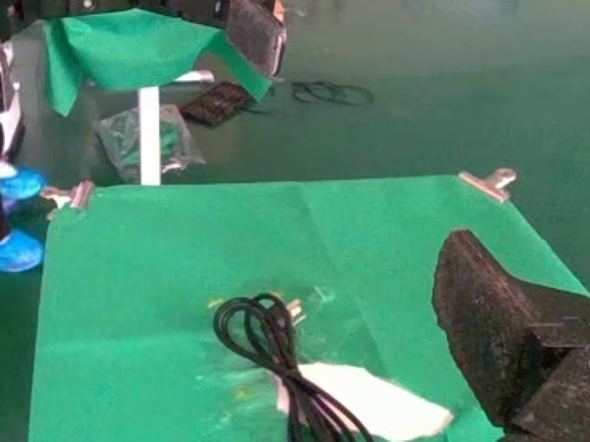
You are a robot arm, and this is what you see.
Check whether the distance from the camera to the spot at pixel (307, 389) exceeds 1100 mm.
No
depth of the spot at pixel (76, 322)
Approx. 694 mm
Of the two, the spot at pixel (89, 341) and the spot at pixel (360, 222), which is closest to the camera?
The spot at pixel (89, 341)
What distance is the spot at pixel (71, 286) from the camera at?
Approx. 739 mm
What distance separates the spot at pixel (119, 266) from the spot at pixel (87, 211)?
Approx. 121 mm
Find out if the spot at pixel (87, 211) is farther than 500 mm from the camera
Yes
